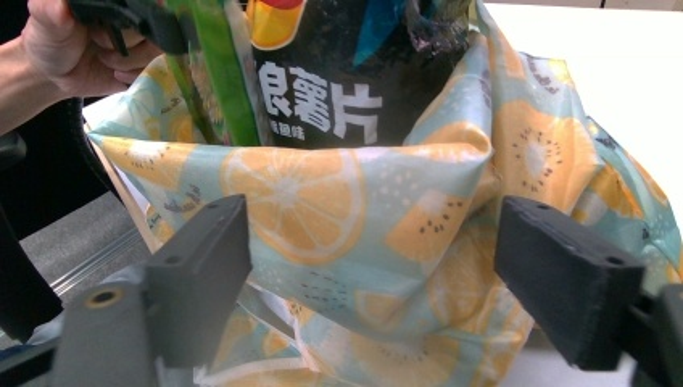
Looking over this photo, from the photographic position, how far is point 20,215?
1.267 m

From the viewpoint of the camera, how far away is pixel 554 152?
0.128 m

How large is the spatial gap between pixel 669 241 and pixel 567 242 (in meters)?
0.107

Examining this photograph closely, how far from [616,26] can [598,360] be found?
456mm

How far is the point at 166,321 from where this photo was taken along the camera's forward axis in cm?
6.5

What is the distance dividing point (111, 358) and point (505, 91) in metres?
0.141

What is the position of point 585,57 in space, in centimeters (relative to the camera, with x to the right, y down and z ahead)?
(24.7, -13.8, 34.8)

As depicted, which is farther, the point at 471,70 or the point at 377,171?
the point at 471,70

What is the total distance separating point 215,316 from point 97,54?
0.269 meters

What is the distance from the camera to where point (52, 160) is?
1.248 meters

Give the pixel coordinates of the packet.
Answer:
[219, 73]

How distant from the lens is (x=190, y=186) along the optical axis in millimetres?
116

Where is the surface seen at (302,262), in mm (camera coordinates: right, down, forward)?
(-12, 21, 107)

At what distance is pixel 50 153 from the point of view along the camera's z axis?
1.237 meters

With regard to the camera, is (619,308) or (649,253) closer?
(619,308)

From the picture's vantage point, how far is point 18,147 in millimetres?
391

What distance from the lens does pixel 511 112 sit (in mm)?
131

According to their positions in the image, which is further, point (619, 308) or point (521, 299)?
point (521, 299)
